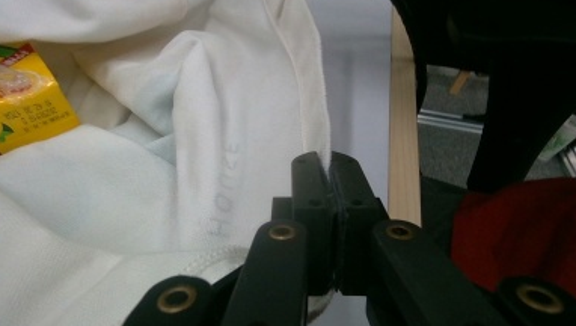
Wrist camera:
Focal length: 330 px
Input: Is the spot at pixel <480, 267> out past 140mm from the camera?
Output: Yep
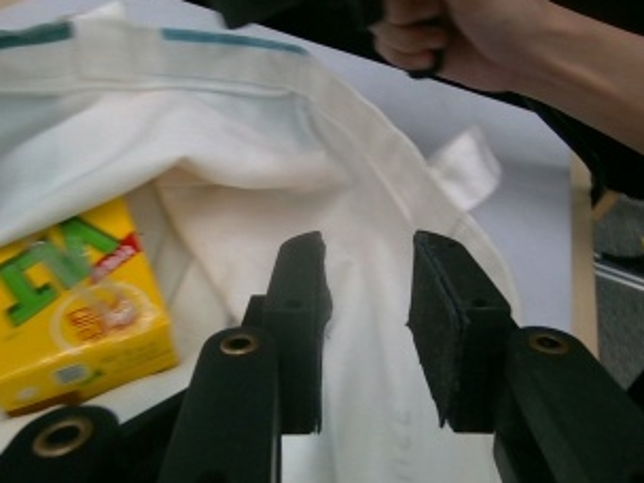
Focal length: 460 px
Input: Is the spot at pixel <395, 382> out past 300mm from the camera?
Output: Nope
